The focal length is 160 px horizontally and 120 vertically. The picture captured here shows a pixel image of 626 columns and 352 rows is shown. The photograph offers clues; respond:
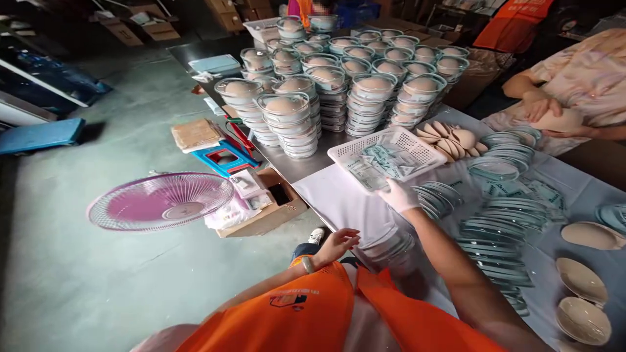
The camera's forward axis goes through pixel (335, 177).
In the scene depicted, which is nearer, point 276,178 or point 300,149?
point 300,149

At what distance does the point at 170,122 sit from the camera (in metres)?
1.893

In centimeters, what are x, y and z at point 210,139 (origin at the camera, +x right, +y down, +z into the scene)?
(-94.3, -38.0, 116.9)

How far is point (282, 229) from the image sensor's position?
127.7 centimetres

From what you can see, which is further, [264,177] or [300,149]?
[264,177]

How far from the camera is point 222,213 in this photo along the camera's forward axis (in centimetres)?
83.1

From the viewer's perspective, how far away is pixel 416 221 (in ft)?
1.186

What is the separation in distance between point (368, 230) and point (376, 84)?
73.1 cm

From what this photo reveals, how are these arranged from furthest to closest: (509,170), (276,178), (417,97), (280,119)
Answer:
1. (276,178)
2. (509,170)
3. (417,97)
4. (280,119)

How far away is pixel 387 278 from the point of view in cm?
41.7

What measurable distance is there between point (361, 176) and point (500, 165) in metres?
0.628

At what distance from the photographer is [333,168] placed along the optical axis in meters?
0.664

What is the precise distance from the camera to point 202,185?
64.0 cm

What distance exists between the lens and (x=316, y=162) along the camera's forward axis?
943 millimetres

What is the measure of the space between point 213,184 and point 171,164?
4.922 feet

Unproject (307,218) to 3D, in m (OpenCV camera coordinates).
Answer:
(-0.248, 0.463, 1.327)

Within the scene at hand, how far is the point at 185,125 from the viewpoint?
118.2 cm

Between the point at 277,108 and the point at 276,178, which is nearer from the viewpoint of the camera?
the point at 277,108

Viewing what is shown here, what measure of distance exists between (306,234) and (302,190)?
792 millimetres

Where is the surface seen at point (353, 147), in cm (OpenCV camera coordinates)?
(7.9, -17.5, 69.4)

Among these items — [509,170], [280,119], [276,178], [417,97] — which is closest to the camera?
[280,119]

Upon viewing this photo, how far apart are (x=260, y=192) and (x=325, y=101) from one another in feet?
2.341

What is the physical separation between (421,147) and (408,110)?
211 millimetres
